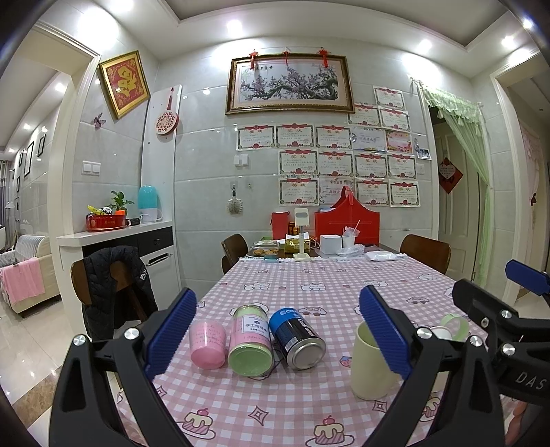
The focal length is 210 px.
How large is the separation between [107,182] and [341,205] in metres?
1.617

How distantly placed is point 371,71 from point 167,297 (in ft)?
8.181

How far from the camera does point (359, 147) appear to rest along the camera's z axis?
1.398 m

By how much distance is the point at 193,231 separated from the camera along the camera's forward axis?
1.563 metres

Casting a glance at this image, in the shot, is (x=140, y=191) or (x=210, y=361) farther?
(x=140, y=191)

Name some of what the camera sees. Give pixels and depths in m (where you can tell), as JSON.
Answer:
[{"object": "green-lidded jar", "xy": [250, 344], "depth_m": 0.268}, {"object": "pink cup", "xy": [207, 347], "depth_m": 0.272}, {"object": "green tape ring", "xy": [454, 325]}, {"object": "blue can", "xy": [297, 339], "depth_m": 0.283}]

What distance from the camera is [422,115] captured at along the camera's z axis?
1.305m

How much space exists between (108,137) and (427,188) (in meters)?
2.490

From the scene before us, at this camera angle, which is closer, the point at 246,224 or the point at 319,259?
the point at 319,259

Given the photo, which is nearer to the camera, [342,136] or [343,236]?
[343,236]

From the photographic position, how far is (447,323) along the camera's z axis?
26.5 centimetres

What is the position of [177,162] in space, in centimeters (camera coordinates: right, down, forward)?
(-79.5, -54.7, 151.5)

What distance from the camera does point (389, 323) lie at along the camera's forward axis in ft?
0.250

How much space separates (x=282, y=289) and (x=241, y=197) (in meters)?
1.004

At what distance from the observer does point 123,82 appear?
104.9cm

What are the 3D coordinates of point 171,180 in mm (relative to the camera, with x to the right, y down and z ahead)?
(-839, -397, 1511)

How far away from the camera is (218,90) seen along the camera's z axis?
142.2cm

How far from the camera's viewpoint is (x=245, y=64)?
136.4 cm
